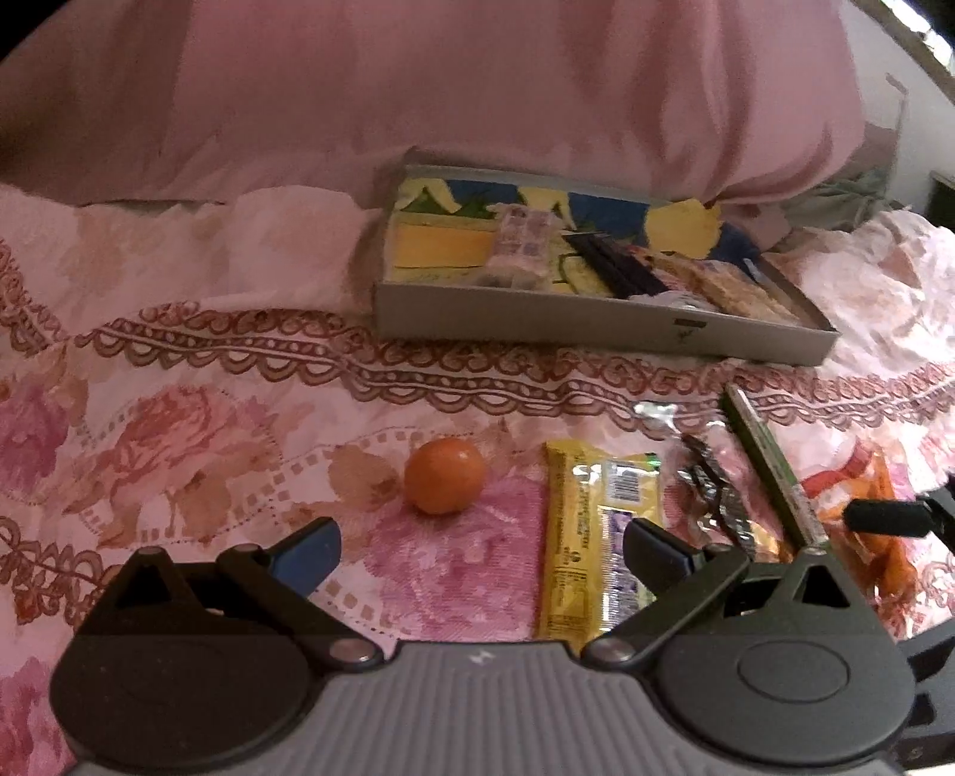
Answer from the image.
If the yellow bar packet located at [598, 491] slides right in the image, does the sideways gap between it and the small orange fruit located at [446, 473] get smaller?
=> no
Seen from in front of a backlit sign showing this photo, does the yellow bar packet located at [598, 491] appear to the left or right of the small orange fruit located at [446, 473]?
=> right
